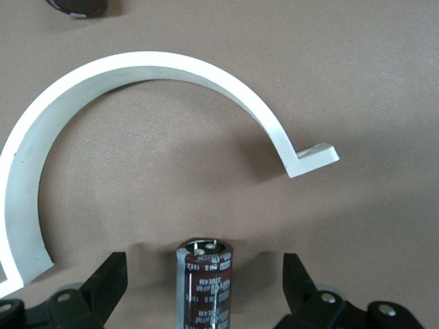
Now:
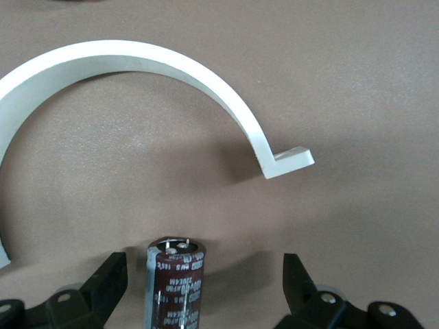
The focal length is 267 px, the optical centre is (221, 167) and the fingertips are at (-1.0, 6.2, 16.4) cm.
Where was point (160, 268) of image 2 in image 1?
[190, 268]
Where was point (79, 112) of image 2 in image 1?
[106, 122]
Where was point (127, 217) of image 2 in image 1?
[156, 220]
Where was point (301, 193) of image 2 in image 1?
[327, 190]
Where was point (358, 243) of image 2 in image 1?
[391, 239]
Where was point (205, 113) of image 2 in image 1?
[226, 115]
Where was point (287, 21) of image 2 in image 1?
[304, 16]
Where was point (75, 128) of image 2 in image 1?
[103, 138]
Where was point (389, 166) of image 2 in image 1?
[422, 157]
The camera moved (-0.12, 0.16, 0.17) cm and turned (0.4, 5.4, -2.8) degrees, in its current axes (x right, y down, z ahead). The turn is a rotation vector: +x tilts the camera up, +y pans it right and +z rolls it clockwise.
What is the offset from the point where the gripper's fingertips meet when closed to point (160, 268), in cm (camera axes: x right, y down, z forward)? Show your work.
In image 1: (190, 268)
Lens distortion: small
With the camera's turn undone = (190, 268) rotated by (-0.4, -5.4, 2.8) degrees = (159, 270)
Disparity in y = 270 - 268 = 2 px, too small to triangulate
Depth by eye ≈ 12.6 cm
Right of the camera = (x - centre x) · depth / focal length = (160 - 221) · 12.6 / 267 = -2.9 cm
Down from the camera = (y - centre y) · depth / focal length = (268 - 167) · 12.6 / 267 = 4.8 cm
Offset = (right, down, depth) - fingertips = (-2.9, 4.8, 12.6) - (-1.0, 6.2, 16.4) = (-1.9, -1.4, -3.8) cm
Between the fingers? maybe
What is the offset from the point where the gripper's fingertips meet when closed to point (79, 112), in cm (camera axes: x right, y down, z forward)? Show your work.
In image 1: (106, 122)
Lens distortion: small
With the camera's turn undone = (106, 122) rotated by (-0.4, -5.4, 2.8) degrees = (77, 115)
Disparity in y = 115 - 112 = 3 px, too small to triangulate
Depth by eye ≈ 14.6 cm
Right of the camera ≈ -7.9 cm
Down from the camera ≈ -3.1 cm
Offset = (right, down, depth) - fingertips = (-7.9, -3.1, 14.6) - (-1.0, 6.2, 16.4) = (-6.9, -9.3, -1.8) cm
Between the fingers? no
